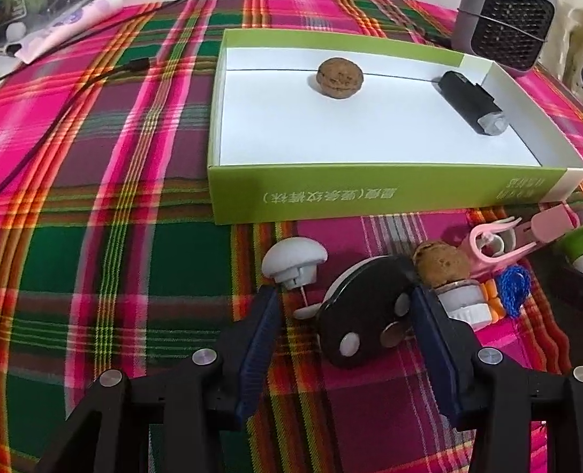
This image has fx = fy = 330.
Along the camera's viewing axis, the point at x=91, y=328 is 11.7 centimeters out.
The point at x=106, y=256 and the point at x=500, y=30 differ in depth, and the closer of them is the point at x=106, y=256.
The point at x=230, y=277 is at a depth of 13.7 centimeters.
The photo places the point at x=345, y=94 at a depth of 20.8 centimeters.
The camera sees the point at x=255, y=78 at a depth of 21.9 centimeters.
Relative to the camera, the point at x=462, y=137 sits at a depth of 20.7 centimeters.
